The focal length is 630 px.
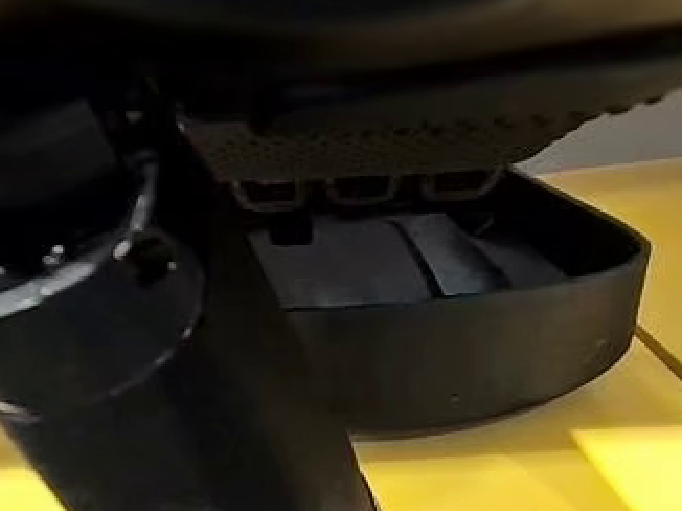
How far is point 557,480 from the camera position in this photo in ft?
0.49

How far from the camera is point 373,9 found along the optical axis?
0.05 metres

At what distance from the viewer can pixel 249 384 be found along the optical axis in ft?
0.19

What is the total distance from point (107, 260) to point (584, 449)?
14.5 cm

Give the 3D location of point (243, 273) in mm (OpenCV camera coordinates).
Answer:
(-9, 2, 61)

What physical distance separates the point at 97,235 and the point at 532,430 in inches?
5.76

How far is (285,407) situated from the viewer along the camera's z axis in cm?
6.3

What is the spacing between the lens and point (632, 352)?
0.21 metres

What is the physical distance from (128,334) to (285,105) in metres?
0.03

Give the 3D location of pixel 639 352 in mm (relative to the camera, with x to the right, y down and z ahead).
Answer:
(96, 32, 209)

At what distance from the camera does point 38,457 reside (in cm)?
5.5

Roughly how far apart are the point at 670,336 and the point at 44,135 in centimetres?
21.7

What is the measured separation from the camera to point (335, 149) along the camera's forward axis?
3.20 inches

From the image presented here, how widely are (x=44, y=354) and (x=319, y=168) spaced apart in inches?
1.87

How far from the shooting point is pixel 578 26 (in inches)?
2.18

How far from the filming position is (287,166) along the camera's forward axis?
0.08 m

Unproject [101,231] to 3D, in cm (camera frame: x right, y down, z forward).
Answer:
(-2.1, -0.2, 5.5)

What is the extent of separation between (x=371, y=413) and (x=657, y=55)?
123mm
